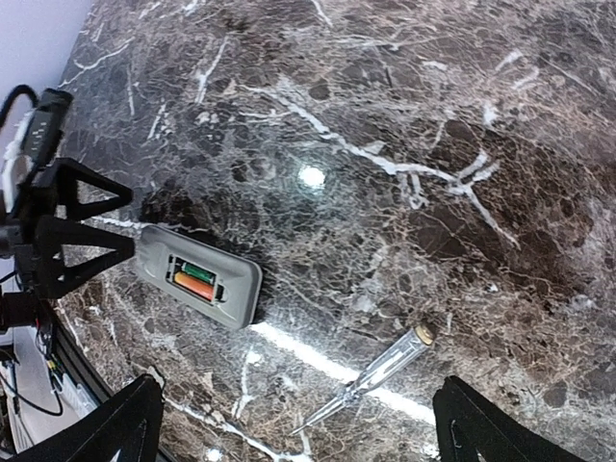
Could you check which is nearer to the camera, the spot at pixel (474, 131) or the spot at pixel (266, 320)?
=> The spot at pixel (474, 131)
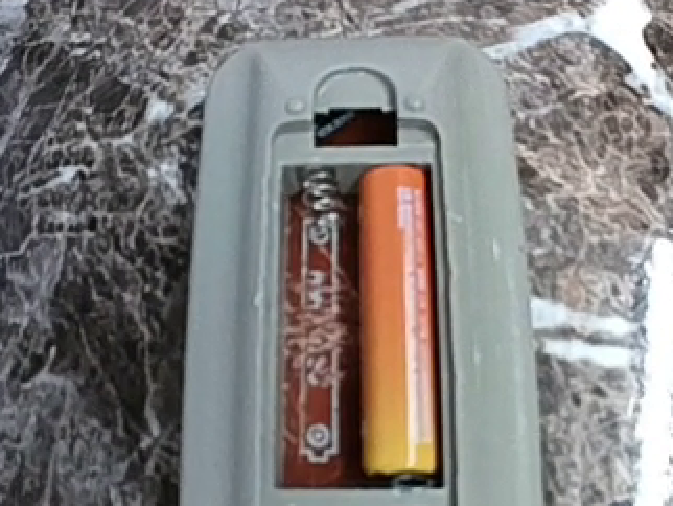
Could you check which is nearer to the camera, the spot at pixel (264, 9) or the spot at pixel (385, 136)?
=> The spot at pixel (385, 136)
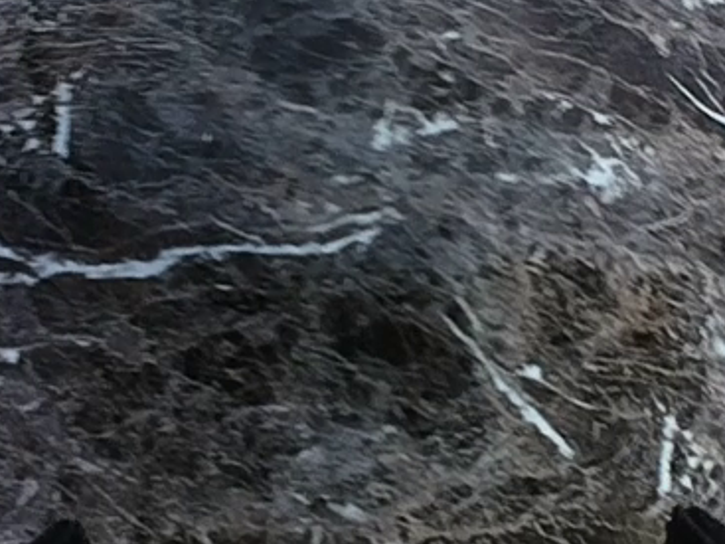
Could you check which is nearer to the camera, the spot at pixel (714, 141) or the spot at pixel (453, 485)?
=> The spot at pixel (453, 485)
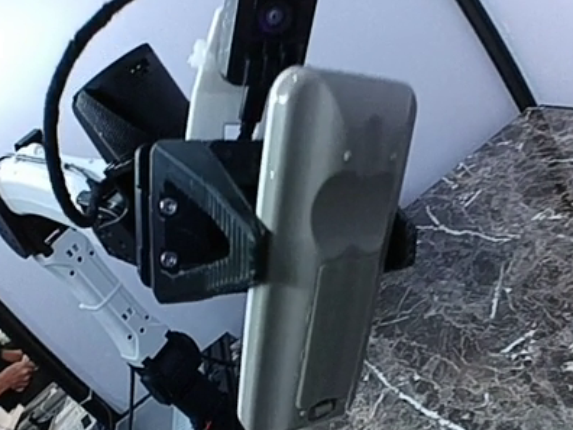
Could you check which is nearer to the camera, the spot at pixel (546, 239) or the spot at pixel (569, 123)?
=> The spot at pixel (546, 239)
